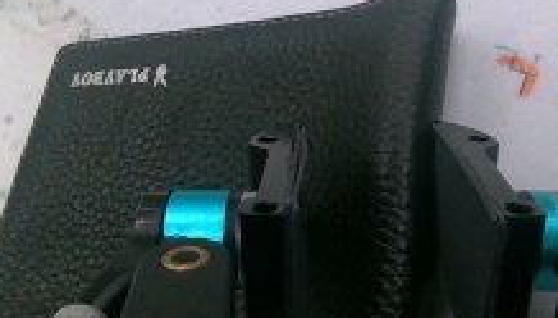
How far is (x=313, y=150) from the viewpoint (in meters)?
0.106

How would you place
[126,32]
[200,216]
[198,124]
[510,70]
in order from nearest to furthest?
[200,216] < [510,70] < [198,124] < [126,32]

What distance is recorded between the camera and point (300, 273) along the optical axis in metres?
0.085

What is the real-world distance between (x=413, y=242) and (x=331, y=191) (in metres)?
0.017

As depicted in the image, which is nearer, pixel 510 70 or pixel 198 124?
pixel 510 70

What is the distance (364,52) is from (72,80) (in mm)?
86

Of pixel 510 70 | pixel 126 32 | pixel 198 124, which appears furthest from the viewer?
pixel 126 32

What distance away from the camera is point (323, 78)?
0.399 ft

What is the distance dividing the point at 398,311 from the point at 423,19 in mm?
61

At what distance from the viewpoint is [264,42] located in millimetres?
135

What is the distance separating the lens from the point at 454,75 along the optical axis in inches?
4.73

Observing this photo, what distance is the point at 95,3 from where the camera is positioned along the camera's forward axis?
19.4 cm

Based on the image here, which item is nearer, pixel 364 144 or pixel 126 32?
pixel 364 144

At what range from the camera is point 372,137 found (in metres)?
0.102

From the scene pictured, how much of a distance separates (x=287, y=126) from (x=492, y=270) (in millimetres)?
47

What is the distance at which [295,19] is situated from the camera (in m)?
0.134

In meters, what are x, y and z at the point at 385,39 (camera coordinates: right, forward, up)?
(0.023, 0.119, 0.026)

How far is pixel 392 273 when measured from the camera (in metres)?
0.095

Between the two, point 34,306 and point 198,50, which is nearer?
point 34,306

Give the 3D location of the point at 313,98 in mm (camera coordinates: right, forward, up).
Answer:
(8, 117, 13)

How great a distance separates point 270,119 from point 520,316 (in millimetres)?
64

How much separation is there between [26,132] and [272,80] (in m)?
0.098

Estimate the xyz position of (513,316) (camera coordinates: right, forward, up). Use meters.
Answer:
(0.032, 0.073, -0.021)
